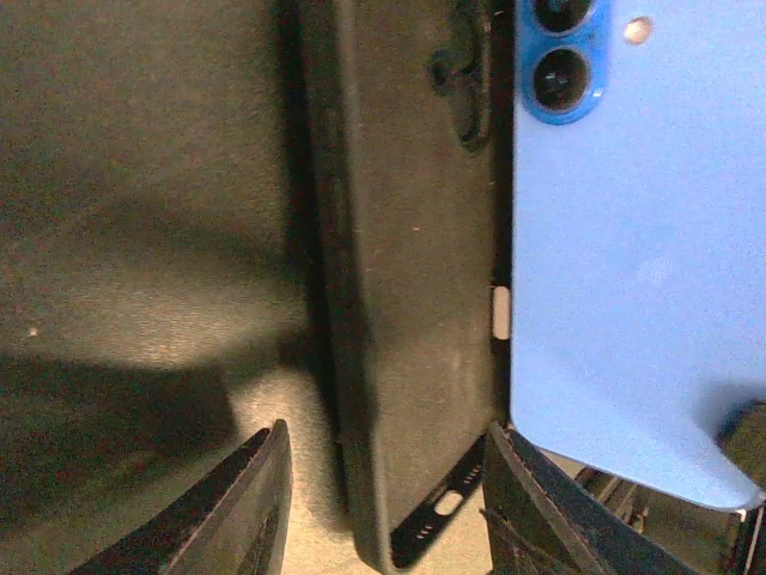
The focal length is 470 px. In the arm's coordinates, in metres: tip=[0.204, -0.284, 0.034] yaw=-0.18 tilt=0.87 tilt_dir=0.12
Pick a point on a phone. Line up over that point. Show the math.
Phone: at (639, 342)
Where the gripper would land: (314, 417)
Offset right in the picture ≈ 0.072 m
Offset up in the picture ≈ 0.011 m
Picture right, in the arm's axes = (cos(yaw), sin(yaw)) = (cos(-0.18), sin(-0.18)) = (0.984, -0.179)
Picture up, in the arm's axes = (-sin(yaw), cos(yaw)) = (0.179, 0.984)
Move = offset right × picture right + offset up × picture up = 0.072 × (0.984, -0.179) + 0.011 × (0.179, 0.984) = (0.073, -0.002) m
Goal = tip + move = (0.204, -0.284) + (0.073, -0.002) = (0.277, -0.286) m
Distance to move = √(0.073² + (-0.002)²) = 0.073 m
Lined up before moving (within 0.02 m)? 0.073 ≥ 0.02, so no
